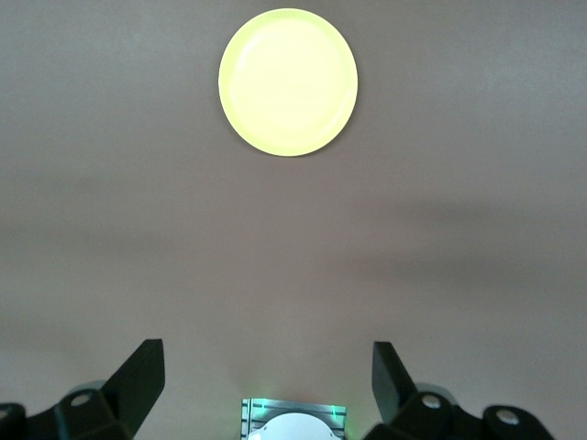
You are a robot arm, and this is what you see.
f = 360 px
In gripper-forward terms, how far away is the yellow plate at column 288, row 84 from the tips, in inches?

13.6

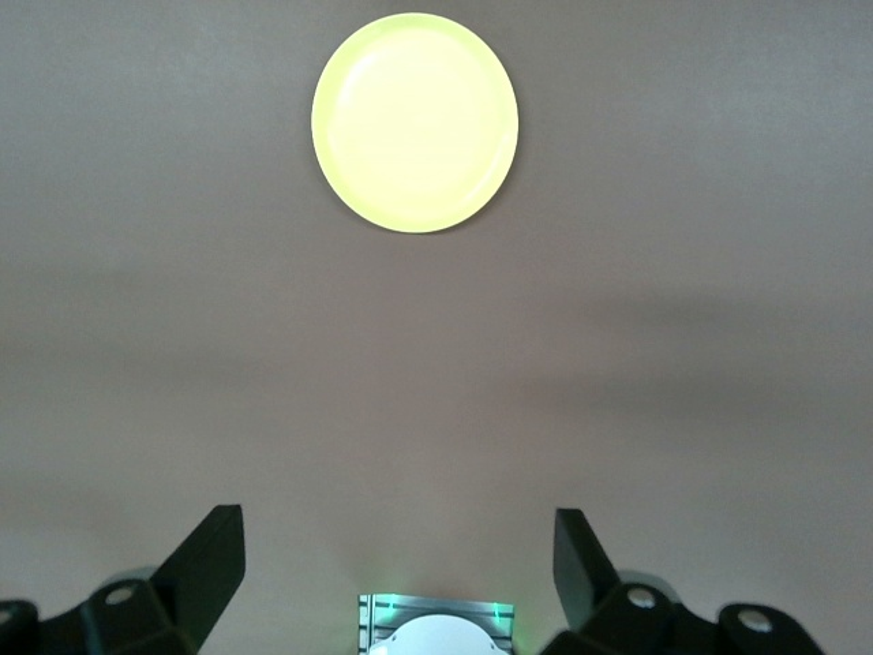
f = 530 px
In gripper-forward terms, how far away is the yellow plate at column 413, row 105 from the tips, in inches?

13.5

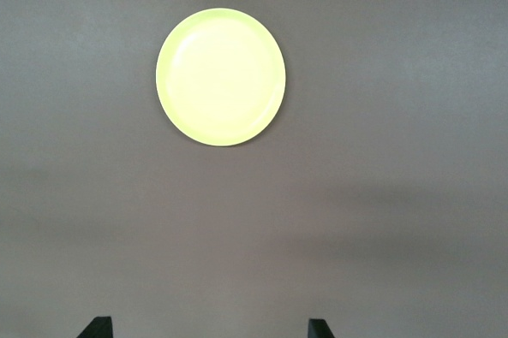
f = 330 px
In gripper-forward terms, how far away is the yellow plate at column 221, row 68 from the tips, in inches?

13.5

